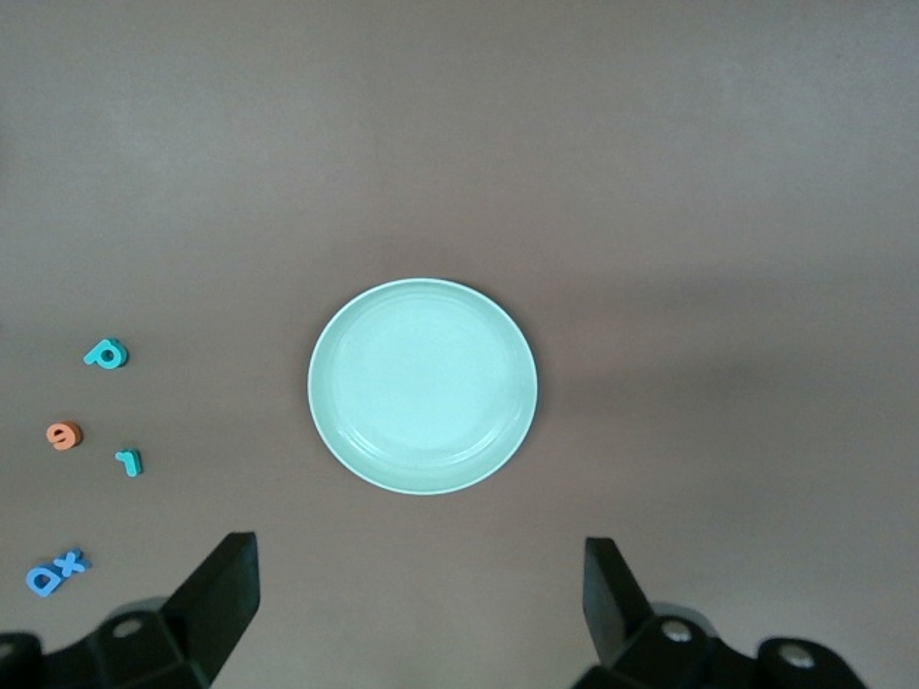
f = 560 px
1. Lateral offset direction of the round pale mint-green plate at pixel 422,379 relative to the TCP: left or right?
Pretty sure it's left.
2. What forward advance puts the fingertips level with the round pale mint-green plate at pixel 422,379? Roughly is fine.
That'd be 0.34 m.
